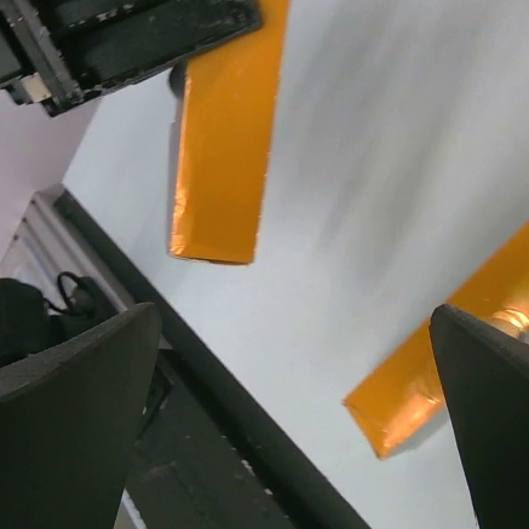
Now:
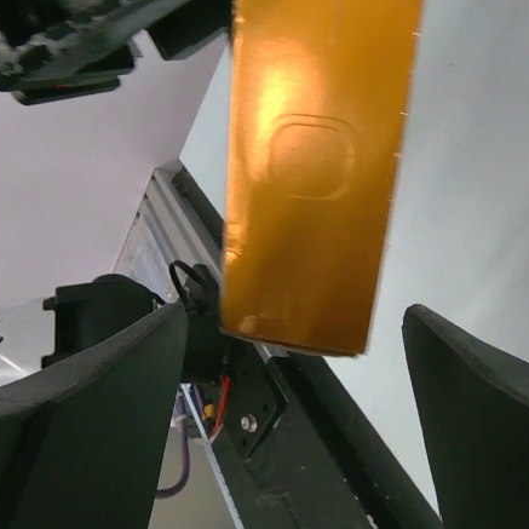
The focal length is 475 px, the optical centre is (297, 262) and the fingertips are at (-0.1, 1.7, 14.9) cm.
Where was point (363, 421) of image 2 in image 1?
[237, 388]
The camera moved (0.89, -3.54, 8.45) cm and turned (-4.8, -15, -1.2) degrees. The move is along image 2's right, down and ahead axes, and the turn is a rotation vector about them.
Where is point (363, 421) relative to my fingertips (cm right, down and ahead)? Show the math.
Match in image 1: (237, 388)
Lens distortion: small
Corrected for the turn = (237, 388) rotated by (4.8, 15, 1.2) degrees = (360, 346)
Shift in y = 346 - 421 = -75 px
Pixels from centre = 346 - 262 = 84 px
Depth = (focal length * move down - pixels from centre * move ahead) / shift = (475 * (-3.54) - 84 * 8.45) / (-75) = (-1681.5 - 709.8) / (-75) = -2391.3 / (-75) = 31.9 cm
Right of the camera = (x - centre x) * depth / focal length = (363 - 297) * 31.9 / 475 = 4.4 cm
Down from the camera = (y - centre y) * depth / focal length = (421 - 262) * 31.9 / 475 = 10.7 cm
From the fingertips = (right, down, depth) - fingertips = (4.4, 10.7, 31.9) - (-0.1, 1.7, 14.9) = (4.5, 9.0, 17.0) cm
Would the fingertips close on that exact spot? no
